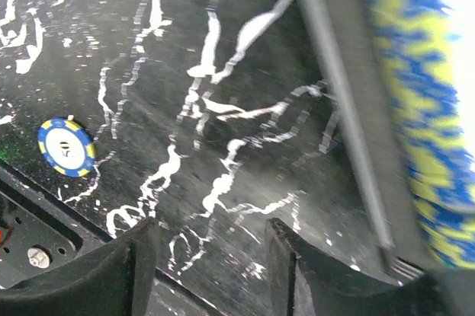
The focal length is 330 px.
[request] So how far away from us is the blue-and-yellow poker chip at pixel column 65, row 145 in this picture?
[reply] It's 212 millimetres away.
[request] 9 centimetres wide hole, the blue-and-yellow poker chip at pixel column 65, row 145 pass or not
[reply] yep
